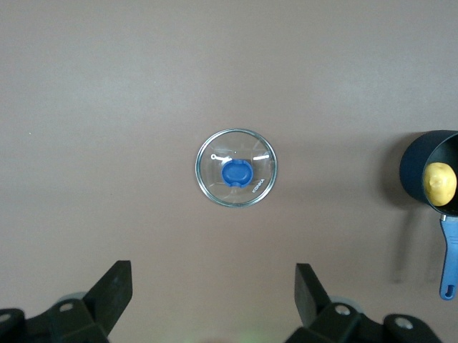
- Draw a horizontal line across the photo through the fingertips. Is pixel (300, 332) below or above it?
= below
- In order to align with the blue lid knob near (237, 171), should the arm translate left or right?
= right
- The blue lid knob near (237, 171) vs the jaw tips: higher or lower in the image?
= higher
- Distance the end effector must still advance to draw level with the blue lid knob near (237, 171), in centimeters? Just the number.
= 36.6
